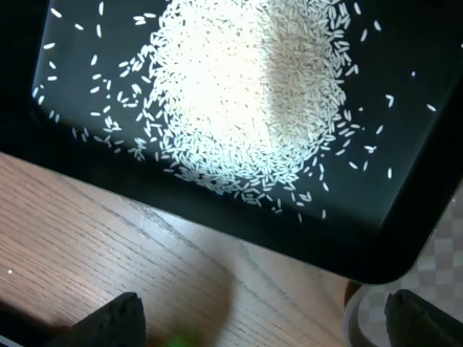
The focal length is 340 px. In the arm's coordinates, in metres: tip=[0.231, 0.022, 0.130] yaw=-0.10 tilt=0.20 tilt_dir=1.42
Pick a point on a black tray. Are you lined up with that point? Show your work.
Black tray: pixel (366, 244)
Going straight down, the gripper lands at: (259, 188)
Gap right in the picture ≈ 0.075 m
Gap up in the picture ≈ -0.041 m
Picture right, in the arm's axes = (cos(yaw), sin(yaw)) = (cos(-0.10), sin(-0.10)) = (0.995, -0.100)
Picture up, in the arm's axes = (-sin(yaw), cos(yaw)) = (0.100, 0.995)
Move = gap right × picture right + gap up × picture up = 0.075 × (0.995, -0.100) + (-0.041) × (0.100, 0.995) = (0.071, -0.048) m
New position = tip + move = (0.231, 0.022) + (0.071, -0.048) = (0.302, -0.026) m
Distance to move = √(0.071² + (-0.048)²) = 0.086 m
Lined up (within 0.02 m)? 0.086 ≥ 0.02, so no
